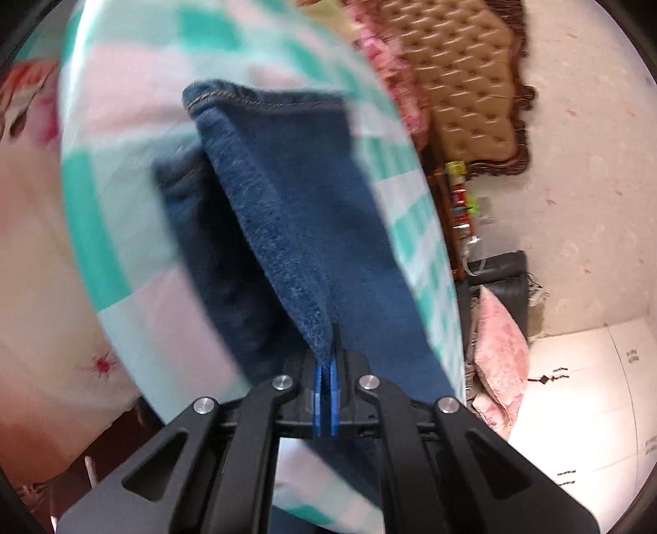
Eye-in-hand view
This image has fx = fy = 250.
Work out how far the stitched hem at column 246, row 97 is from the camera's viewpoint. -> 11.4 cm, roughly.
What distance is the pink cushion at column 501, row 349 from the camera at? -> Estimated at 88.2 cm.
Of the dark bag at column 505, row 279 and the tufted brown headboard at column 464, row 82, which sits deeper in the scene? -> Looks like the dark bag.
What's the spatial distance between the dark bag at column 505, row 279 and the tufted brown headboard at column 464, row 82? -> approx 114.4 cm
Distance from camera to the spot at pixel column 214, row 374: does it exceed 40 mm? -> Yes.
